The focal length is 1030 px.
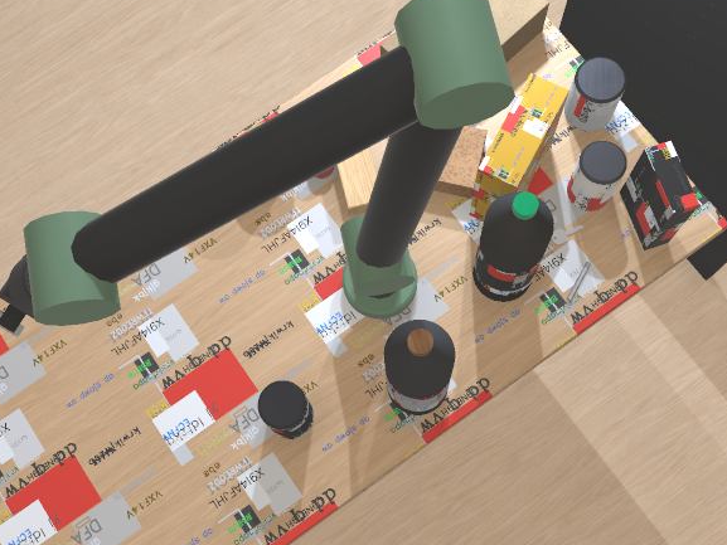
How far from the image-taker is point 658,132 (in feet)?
6.798

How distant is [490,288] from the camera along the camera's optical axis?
4.835ft

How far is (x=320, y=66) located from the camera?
2.491 metres

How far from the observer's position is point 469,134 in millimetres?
1546

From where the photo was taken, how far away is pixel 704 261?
2.251 meters

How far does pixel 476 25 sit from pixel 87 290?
1.437 ft

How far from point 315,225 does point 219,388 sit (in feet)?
0.933

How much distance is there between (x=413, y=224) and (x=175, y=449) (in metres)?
0.533

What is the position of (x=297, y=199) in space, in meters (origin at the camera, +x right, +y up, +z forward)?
(-0.101, 0.112, 1.578)

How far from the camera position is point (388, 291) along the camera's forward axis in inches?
55.44

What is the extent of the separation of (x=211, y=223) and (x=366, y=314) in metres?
0.583

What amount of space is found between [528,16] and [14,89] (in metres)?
1.467

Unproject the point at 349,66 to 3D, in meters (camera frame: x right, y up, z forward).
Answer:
(-0.022, 0.329, 1.635)

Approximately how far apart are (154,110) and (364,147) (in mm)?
1671

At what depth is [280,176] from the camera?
91.6 cm

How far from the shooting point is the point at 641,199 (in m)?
1.471

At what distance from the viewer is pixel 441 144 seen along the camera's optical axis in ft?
3.200

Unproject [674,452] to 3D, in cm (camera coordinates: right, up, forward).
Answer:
(66.2, -38.4, 221.3)
